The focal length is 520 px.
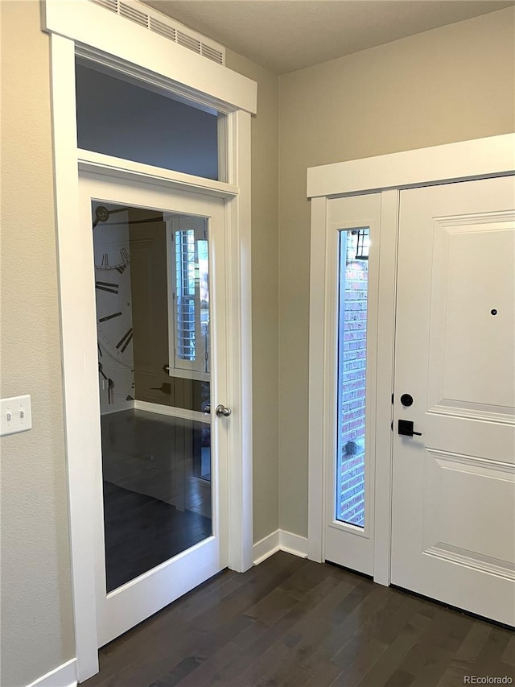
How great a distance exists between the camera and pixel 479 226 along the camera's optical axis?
2.35 metres

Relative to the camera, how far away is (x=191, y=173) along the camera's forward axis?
2.58 m

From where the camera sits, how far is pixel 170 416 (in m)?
2.64

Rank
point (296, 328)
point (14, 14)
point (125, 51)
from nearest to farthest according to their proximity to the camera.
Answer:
point (14, 14)
point (125, 51)
point (296, 328)

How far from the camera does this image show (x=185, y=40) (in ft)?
7.72

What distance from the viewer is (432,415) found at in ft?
8.39

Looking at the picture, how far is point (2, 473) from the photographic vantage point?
1.81m

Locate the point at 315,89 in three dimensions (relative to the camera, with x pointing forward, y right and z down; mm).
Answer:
(2820, 314, -1381)

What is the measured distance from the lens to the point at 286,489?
3.14 m

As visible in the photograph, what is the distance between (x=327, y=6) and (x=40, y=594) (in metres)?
2.63

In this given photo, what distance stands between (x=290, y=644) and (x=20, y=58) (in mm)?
2555

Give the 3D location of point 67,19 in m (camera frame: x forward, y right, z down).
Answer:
(1.85, -0.68, -1.16)

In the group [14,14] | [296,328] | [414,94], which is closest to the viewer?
[14,14]

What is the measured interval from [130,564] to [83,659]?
43cm

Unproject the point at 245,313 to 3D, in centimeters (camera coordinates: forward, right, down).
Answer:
(280, -6, -16)

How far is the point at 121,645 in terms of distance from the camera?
7.48 ft

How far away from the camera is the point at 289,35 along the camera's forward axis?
2.46 m

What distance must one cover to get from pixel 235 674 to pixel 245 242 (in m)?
2.00

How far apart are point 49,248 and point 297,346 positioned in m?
1.54

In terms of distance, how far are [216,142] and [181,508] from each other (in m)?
1.93

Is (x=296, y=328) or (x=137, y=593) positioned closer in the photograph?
(x=137, y=593)

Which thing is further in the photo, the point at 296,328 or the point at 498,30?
the point at 296,328

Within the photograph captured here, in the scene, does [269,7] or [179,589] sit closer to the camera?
[269,7]
